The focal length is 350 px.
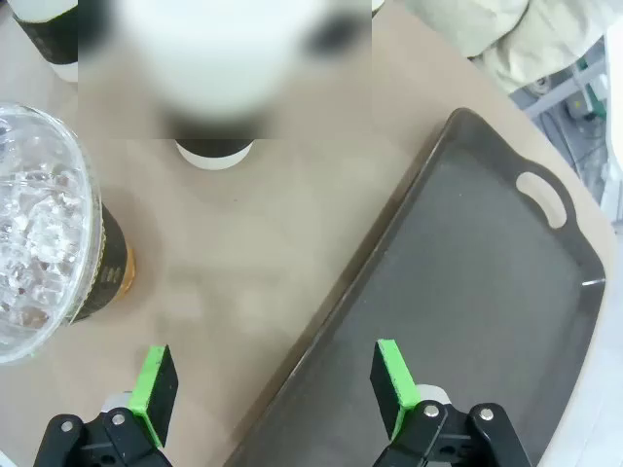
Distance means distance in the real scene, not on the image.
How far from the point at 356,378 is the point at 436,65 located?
1.040 feet

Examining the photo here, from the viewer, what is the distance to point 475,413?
8.4cm

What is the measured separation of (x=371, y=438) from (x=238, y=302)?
0.489 ft

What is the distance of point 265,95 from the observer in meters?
0.154

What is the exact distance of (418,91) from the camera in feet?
1.028

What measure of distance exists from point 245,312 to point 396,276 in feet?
0.391

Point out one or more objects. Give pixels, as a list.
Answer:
- clear cup (50, 244)

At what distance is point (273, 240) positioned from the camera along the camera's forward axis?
0.255 m

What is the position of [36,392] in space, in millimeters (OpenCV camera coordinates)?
(-207, 112, 189)

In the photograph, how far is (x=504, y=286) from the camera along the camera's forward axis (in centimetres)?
30.1

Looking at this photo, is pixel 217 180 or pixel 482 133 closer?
pixel 217 180

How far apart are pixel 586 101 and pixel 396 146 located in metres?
2.586

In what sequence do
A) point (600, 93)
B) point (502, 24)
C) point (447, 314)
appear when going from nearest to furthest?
point (447, 314)
point (502, 24)
point (600, 93)

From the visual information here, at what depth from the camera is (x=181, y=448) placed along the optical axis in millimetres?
213

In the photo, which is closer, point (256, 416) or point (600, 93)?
point (256, 416)

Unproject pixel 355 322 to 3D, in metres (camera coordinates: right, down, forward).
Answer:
(0.032, 0.059, 0.258)

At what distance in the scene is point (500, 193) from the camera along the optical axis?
1.044 ft

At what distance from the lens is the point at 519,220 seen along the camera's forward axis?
32.0 cm
